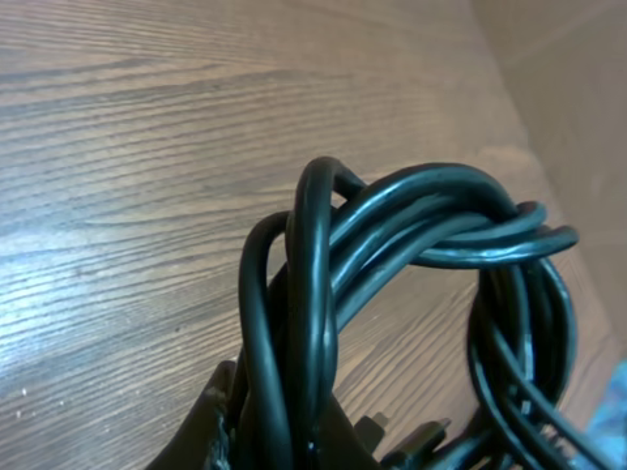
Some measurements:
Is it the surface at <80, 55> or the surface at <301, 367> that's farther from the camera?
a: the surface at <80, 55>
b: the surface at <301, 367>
a

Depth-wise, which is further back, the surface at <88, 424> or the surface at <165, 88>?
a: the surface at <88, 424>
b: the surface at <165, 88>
b

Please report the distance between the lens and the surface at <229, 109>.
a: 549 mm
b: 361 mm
b

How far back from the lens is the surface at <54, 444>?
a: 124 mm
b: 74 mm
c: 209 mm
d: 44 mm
c

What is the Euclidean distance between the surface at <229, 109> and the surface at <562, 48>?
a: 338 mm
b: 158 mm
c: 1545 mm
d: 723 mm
d

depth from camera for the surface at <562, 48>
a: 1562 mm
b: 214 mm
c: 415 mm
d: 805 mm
d

